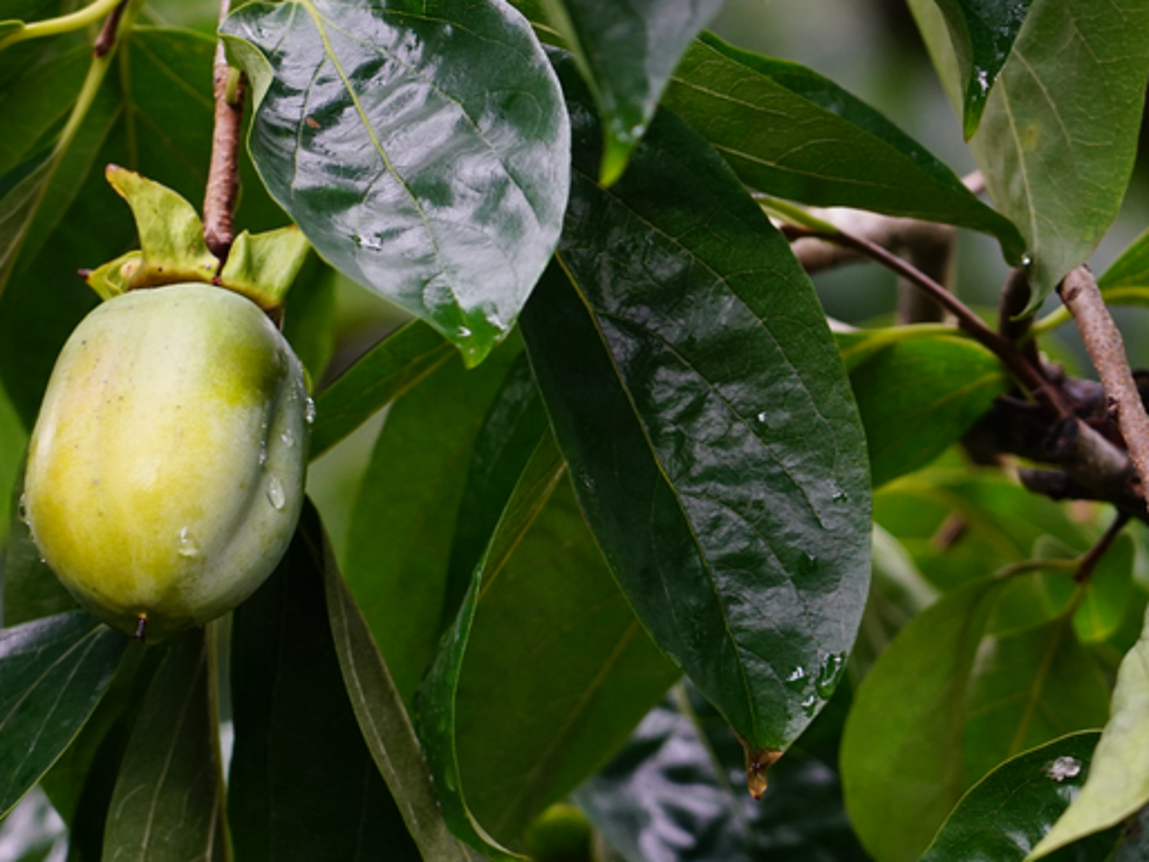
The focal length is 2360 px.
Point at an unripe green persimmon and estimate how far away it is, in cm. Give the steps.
Location: (169, 455)
Opposite edges: (133, 630), (204, 285)
Span in the image = √((204 - 133)² + (630 - 285)²) = 352 px
Actual span ≈ 6.0 cm
Distance = focal length × actual span / span in the image = 2360 × 6.0 / 352 = 40.2 cm
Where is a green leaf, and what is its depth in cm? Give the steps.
Location: (706, 431)
Opposite edges: (639, 148), (791, 739)
Span in the image = √((791 - 639)² + (739 - 148)²) = 610 px
Actual span ≈ 10.8 cm
Distance = focal length × actual span / span in the image = 2360 × 10.8 / 610 = 41.8 cm
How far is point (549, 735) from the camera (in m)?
0.533
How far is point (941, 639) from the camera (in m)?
0.562
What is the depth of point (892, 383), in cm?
53.4
